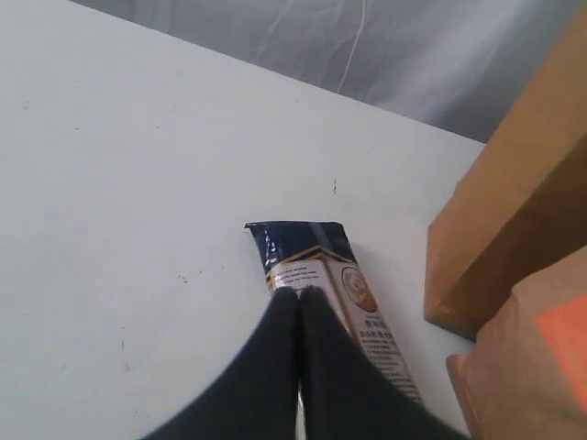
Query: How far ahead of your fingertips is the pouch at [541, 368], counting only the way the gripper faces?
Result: The fingertips would come level with the pouch at [541, 368] after a forward move of 12.9 cm.
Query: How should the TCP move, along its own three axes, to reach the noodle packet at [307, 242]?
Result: The fingertips will meet the noodle packet at [307, 242] after a gripper-frame move of 1.1 cm to the right, 9.7 cm down and 24.6 cm forward.
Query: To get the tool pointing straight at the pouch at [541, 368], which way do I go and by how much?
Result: Aiming the tool tip at the pouch at [541, 368] without moving forward requires 15.4 cm to the right and 12.7 cm down.
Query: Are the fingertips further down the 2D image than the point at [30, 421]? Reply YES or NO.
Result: NO.
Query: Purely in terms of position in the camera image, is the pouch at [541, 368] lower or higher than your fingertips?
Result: The pouch at [541, 368] is lower in the camera image.
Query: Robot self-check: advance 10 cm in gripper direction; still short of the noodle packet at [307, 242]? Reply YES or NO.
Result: YES
